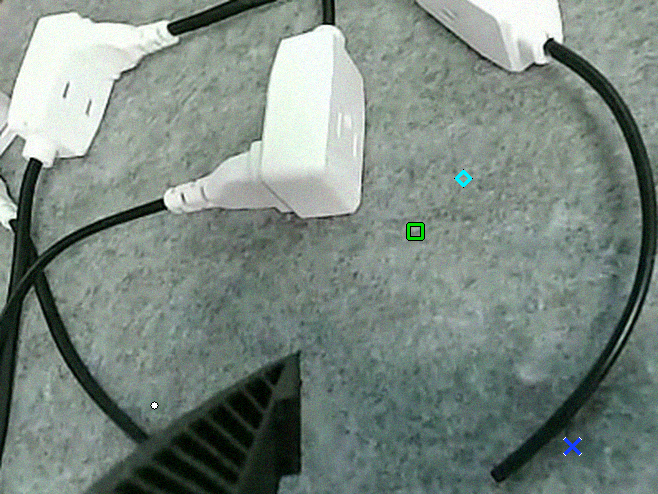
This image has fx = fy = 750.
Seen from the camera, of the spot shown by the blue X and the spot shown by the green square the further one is the spot shown by the green square.
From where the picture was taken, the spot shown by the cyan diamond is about 8.0 inches away.
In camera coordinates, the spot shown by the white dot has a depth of 8.8 inches.
